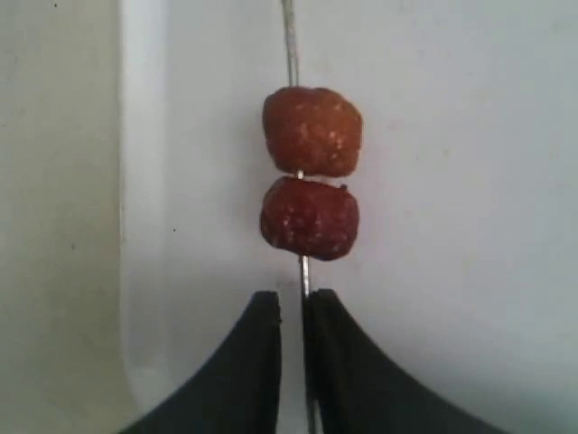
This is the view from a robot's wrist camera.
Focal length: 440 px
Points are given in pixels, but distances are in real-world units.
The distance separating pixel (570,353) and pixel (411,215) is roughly 0.046 m.
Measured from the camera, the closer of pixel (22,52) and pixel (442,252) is pixel (442,252).
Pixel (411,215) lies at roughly 0.118 m from the camera.
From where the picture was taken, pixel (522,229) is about 0.103 m away.
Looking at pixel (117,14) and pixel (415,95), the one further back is pixel (117,14).
